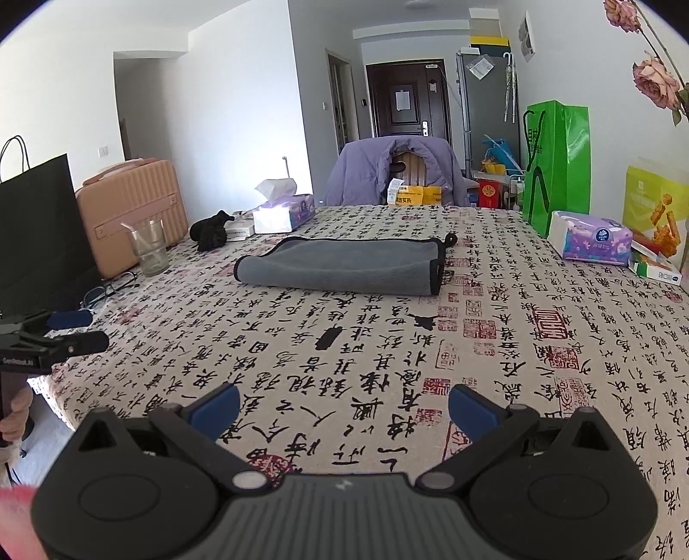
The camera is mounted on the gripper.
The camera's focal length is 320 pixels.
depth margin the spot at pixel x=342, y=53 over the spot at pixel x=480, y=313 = 279.9 centimeters
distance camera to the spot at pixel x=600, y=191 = 87.1 centimeters
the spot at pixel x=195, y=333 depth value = 35.9 centimeters
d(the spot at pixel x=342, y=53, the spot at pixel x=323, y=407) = 442.2 centimeters
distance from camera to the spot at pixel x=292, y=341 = 32.3 centimeters
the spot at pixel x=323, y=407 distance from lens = 24.1 centimeters
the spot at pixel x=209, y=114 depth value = 274.8 centimeters
